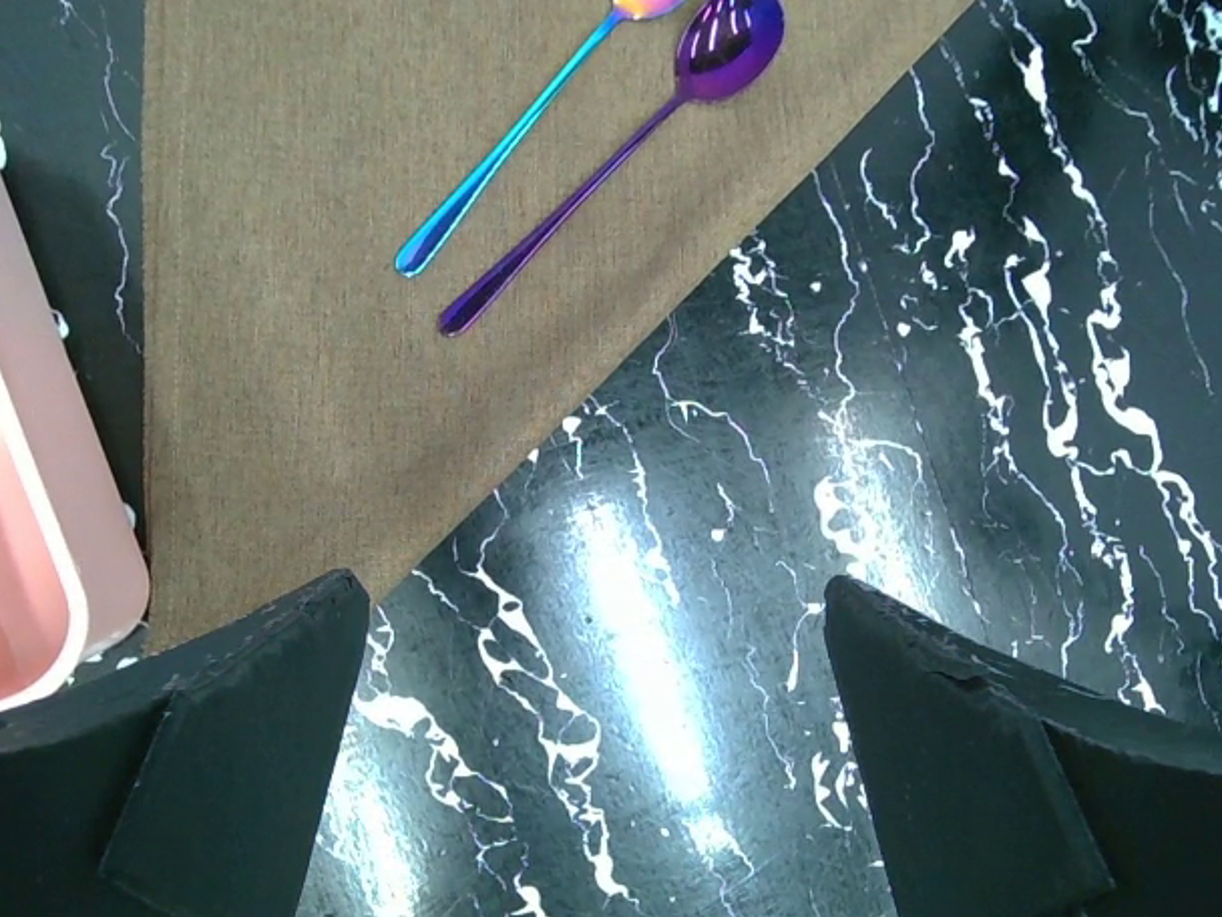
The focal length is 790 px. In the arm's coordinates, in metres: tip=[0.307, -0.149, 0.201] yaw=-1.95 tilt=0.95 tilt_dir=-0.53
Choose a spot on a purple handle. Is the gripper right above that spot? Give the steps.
Purple handle: pixel (467, 310)
Spot straight below the gripper: (510, 564)
Gap right in the image ≈ -0.021 m
Gap up in the image ≈ 0.107 m
Image right, in the arm's axes = (cos(yaw), sin(yaw)) = (cos(-1.95), sin(-1.95)) = (-0.370, -0.929)
Image up, in the arm's axes = (-sin(yaw), cos(yaw)) = (0.929, -0.370)
Move = gap right · image right + gap up · image up = -0.021 · (-0.370, -0.929) + 0.107 · (0.929, -0.370) = (0.107, -0.020) m
New position = tip + move = (0.307, -0.149) + (0.107, -0.020) = (0.414, -0.169) m
Distance to move = √(0.107² + (-0.020)²) = 0.109 m
Lined up (within 0.02 m)? 0.109 ≥ 0.02, so no
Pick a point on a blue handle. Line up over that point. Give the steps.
Blue handle: pixel (427, 242)
Spot straight below the gripper: (510, 564)
Gap right in the image ≈ -0.038 m
Gap up in the image ≈ 0.136 m
Image right, in the arm's axes = (cos(yaw), sin(yaw)) = (cos(-1.95), sin(-1.95)) = (-0.370, -0.929)
Image up, in the arm's axes = (-sin(yaw), cos(yaw)) = (0.929, -0.370)
Move = gap right · image right + gap up · image up = -0.038 · (-0.370, -0.929) + 0.136 · (0.929, -0.370) = (0.140, -0.015) m
New position = tip + move = (0.307, -0.149) + (0.140, -0.015) = (0.447, -0.164) m
Distance to move = √(0.140² + (-0.015)²) = 0.141 m
Lined up to begin with (within 0.02 m)? 0.141 ≥ 0.02, so no
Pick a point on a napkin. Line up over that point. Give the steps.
Napkin: pixel (328, 433)
Spot straight below the gripper: (510, 564)
Gap right in the image ≈ -0.075 m
Gap up in the image ≈ 0.053 m
Image right, in the arm's axes = (cos(yaw), sin(yaw)) = (cos(-1.95), sin(-1.95)) = (-0.370, -0.929)
Image up, in the arm's axes = (-sin(yaw), cos(yaw)) = (0.929, -0.370)
Move = gap right · image right + gap up · image up = -0.075 · (-0.370, -0.929) + 0.053 · (0.929, -0.370) = (0.077, 0.050) m
New position = tip + move = (0.307, -0.149) + (0.077, 0.050) = (0.384, -0.099) m
Distance to move = √(0.077² + 0.050²) = 0.092 m
Lined up to begin with (within 0.02 m)? 0.092 ≥ 0.02, so no
